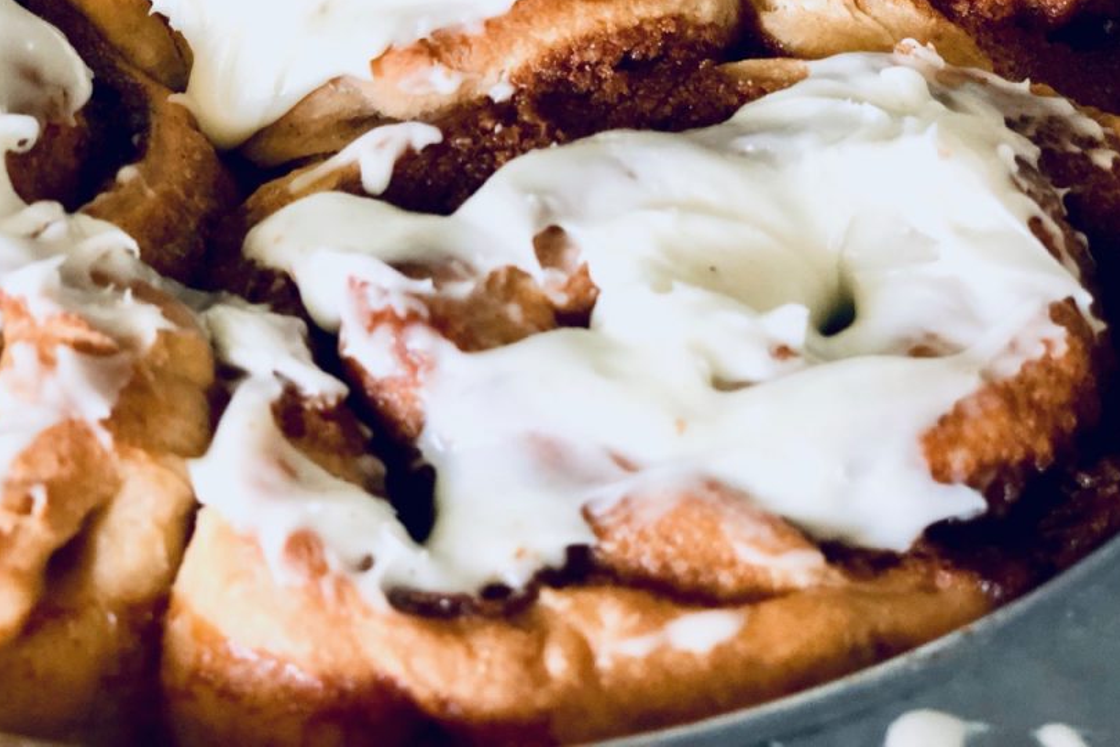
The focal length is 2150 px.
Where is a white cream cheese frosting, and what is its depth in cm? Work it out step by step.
Location: (676, 336)
Endpoints: (195, 471), (1094, 139)
Size in the image = sqrt((1094 - 195)^2 + (471 - 139)^2) = 958 px
Real size: about 9.5 cm
Depth = focal length * real size / size in the image = 2150 * 9.5 / 958 = 21.3 cm
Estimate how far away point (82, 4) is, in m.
0.251
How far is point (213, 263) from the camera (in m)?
0.232
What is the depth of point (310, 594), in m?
0.196
